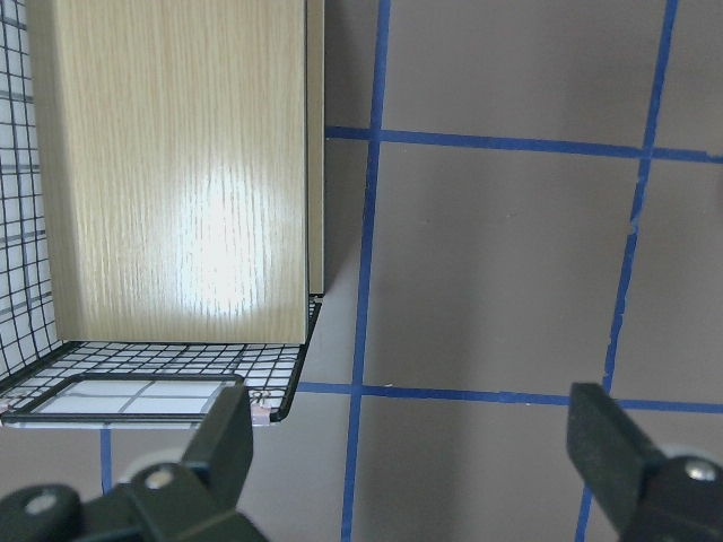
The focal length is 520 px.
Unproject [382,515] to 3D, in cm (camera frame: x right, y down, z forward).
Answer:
(1.5, 23.9, 50.8)

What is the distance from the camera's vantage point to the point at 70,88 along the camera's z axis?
376mm

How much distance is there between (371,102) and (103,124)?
8.47 inches

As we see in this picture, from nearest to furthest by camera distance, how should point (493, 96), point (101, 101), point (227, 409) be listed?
point (227, 409) < point (101, 101) < point (493, 96)

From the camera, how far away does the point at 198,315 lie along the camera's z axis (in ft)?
1.333

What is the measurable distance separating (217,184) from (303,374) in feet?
0.644

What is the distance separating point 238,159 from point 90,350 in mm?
198

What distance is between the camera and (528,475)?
1.657ft

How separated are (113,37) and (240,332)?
0.234 m

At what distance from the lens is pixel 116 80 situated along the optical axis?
1.228 feet

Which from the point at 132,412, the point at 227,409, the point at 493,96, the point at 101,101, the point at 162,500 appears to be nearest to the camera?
the point at 162,500

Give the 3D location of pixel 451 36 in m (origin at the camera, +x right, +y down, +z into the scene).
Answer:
(0.074, -0.204, 0.455)

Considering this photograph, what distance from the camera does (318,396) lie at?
49.2 centimetres

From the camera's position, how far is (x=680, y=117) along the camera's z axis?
467 millimetres

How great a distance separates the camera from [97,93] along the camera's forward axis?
0.375 m

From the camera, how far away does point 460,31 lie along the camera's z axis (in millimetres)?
455

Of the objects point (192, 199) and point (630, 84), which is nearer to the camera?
point (192, 199)

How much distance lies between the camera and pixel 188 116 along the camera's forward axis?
381 mm

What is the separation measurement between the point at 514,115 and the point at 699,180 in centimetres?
18.1

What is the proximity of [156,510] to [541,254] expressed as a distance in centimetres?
44.3

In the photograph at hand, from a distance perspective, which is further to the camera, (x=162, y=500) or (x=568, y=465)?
(x=568, y=465)

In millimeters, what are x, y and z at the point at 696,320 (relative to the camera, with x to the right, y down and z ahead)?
(310, 47, 490)

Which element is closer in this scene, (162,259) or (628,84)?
(162,259)
